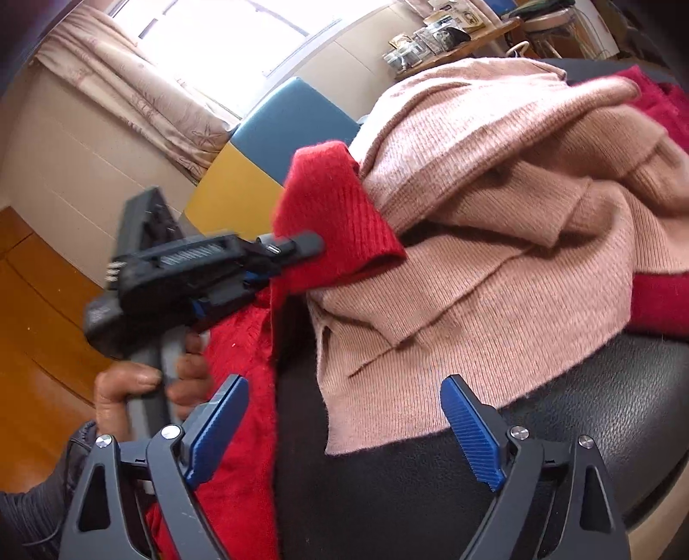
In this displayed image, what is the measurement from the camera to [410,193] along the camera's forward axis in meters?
0.154

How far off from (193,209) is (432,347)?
1157 millimetres

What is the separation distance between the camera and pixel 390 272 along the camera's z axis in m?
0.168

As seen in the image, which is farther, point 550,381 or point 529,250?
point 529,250

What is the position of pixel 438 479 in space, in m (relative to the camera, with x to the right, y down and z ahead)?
(0.046, 0.089, 0.103)

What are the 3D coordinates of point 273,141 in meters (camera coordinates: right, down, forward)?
(-0.270, -0.598, 0.847)

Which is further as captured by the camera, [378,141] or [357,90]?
[357,90]

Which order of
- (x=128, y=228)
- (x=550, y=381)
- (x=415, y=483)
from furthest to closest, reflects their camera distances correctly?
(x=128, y=228) → (x=415, y=483) → (x=550, y=381)

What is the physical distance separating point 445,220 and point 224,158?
3.434 feet

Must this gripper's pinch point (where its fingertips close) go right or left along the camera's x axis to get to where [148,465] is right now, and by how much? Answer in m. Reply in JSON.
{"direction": "left", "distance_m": 0.057}

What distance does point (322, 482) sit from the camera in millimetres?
150

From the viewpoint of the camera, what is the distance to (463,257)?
143 mm

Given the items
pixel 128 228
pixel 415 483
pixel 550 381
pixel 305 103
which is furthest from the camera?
pixel 305 103

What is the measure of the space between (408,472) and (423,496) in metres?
0.018

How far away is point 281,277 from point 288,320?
2.32 inches

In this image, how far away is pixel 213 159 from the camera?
957mm

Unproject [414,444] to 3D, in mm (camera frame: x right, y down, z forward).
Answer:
(38, 78, 125)

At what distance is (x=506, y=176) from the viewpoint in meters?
0.109

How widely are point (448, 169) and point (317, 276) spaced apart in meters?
0.123

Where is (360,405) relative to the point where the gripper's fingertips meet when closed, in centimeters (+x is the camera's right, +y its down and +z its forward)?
(0.9, 3.4, 3.8)

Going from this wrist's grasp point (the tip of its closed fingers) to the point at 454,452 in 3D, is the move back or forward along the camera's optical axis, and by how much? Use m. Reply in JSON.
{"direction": "back", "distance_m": 0.023}

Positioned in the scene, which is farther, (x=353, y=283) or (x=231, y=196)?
(x=231, y=196)

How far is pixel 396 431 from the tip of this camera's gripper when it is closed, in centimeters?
4.9

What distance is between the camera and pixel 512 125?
0.093m

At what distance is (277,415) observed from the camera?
231 mm

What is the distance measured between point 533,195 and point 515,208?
12 millimetres

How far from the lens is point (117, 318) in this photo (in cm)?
10.9
